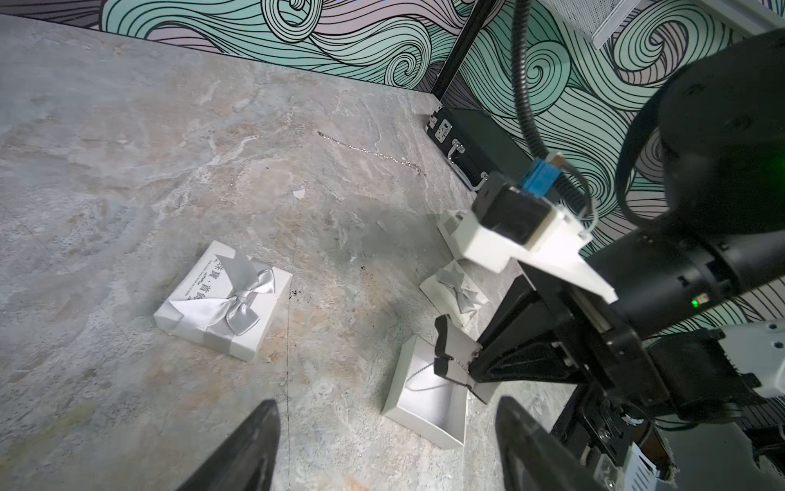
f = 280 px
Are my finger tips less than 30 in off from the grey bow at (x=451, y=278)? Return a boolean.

True

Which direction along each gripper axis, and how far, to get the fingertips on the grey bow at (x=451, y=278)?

Right by 3.3 in; down by 4.2 in; forward by 9.7 in

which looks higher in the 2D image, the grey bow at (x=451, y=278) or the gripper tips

The grey bow at (x=451, y=278)

